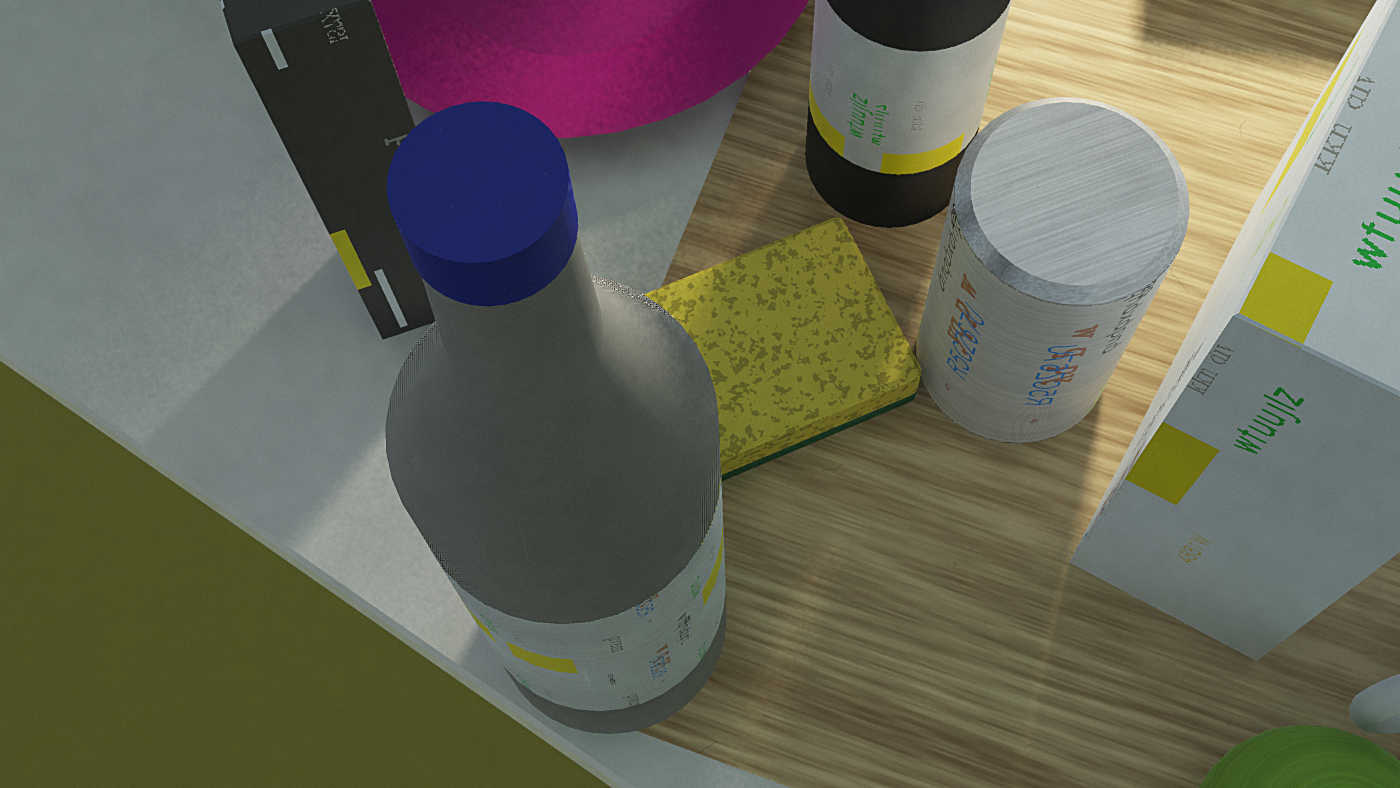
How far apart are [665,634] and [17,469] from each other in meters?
1.26

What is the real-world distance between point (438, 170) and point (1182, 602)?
1.118 ft

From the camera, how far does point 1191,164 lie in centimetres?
61.4

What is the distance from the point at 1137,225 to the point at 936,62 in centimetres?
8.2

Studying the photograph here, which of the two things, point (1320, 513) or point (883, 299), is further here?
point (883, 299)

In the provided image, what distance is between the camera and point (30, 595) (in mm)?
1508

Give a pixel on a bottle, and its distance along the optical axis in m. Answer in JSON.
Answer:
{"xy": [553, 433], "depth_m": 0.338}

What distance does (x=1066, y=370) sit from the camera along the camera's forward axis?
0.51 metres

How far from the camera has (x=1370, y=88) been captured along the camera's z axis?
1.286ft

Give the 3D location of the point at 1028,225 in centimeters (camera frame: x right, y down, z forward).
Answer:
(9.1, -4.7, 47.1)

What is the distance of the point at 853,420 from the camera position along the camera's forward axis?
22.67 inches

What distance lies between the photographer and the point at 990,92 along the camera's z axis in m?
0.63

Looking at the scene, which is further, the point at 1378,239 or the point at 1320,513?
the point at 1320,513

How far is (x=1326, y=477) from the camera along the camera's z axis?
1.360 feet

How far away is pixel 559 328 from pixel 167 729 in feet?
4.17

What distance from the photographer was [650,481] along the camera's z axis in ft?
1.19

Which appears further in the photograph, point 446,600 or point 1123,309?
point 446,600

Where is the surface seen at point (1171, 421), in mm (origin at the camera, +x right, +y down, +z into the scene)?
(121, 7, 433)

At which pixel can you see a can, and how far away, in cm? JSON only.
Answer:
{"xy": [1047, 265], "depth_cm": 46.7}
